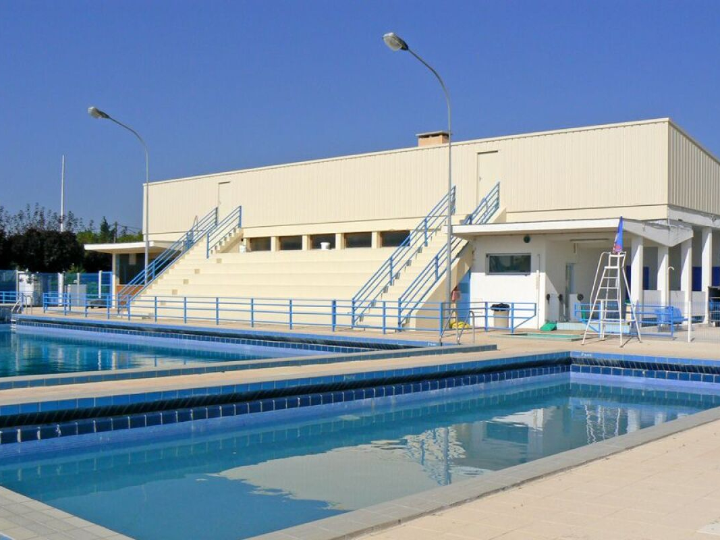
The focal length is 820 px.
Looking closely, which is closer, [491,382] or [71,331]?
[491,382]

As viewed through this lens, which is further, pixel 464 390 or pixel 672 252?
pixel 672 252

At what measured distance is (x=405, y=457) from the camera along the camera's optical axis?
8214 millimetres

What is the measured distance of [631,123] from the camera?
837 inches

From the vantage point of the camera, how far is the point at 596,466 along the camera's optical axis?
633cm

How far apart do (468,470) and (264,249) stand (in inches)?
949

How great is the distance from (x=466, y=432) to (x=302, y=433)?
6.32ft

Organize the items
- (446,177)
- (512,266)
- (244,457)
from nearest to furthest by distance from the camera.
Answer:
(244,457) → (512,266) → (446,177)

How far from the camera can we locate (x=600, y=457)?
21.7ft

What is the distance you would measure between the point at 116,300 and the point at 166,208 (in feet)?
28.7

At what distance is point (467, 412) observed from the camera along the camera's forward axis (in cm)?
1116

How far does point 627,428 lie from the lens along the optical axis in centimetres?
998

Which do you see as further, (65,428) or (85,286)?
(85,286)

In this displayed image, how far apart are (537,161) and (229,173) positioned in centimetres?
1374

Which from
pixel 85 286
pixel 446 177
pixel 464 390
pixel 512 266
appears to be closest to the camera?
pixel 464 390

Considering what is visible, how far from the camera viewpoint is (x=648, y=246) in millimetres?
23665

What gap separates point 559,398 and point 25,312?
75.4 feet

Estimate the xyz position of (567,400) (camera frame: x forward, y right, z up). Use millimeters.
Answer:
(12321, 3113, -1956)

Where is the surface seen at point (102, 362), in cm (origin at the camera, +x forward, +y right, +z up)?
(1698, -537, -192)

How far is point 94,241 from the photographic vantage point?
2592 inches

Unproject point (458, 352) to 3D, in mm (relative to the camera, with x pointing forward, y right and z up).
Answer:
(14497, 1741, -1461)

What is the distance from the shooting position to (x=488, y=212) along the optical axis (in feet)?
77.3

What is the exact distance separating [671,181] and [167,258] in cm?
1870
